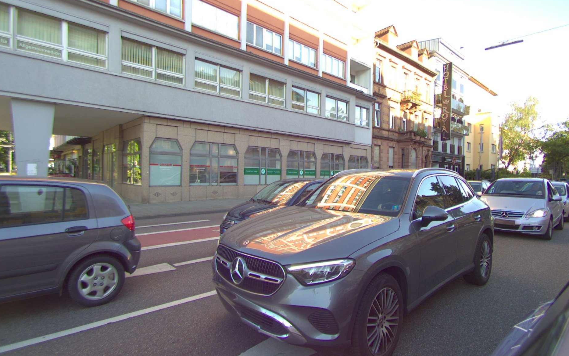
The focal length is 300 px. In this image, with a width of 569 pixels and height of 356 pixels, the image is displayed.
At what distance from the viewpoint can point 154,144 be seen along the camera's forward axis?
14.5 meters

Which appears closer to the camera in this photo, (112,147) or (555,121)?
(112,147)

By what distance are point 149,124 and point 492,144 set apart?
157ft

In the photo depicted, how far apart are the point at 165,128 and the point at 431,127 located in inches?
1219

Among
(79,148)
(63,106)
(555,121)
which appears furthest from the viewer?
(555,121)

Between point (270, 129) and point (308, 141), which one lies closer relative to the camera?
point (270, 129)

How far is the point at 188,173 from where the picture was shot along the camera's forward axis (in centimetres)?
1551

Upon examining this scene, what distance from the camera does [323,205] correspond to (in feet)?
12.4

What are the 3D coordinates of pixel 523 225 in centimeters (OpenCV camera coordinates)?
(612, 119, 785)

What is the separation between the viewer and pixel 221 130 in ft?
55.0

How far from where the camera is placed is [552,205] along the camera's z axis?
25.8ft

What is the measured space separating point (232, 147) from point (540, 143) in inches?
1843

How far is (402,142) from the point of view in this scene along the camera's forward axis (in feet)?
99.2

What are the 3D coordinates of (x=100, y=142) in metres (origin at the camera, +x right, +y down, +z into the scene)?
(-12.40, -2.31, 20.19)

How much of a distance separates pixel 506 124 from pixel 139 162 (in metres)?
53.6

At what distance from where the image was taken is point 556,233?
8494mm

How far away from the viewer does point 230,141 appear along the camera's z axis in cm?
1720

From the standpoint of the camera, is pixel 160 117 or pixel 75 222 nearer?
pixel 75 222

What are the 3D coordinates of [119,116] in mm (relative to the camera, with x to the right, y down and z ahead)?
(-8061, -2879, 14623)

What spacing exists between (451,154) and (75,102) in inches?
1597

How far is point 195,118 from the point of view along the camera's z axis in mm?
15345

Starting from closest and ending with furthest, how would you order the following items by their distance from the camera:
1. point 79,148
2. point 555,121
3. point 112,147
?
point 112,147 < point 79,148 < point 555,121

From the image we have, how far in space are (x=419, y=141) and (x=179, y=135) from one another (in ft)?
79.7
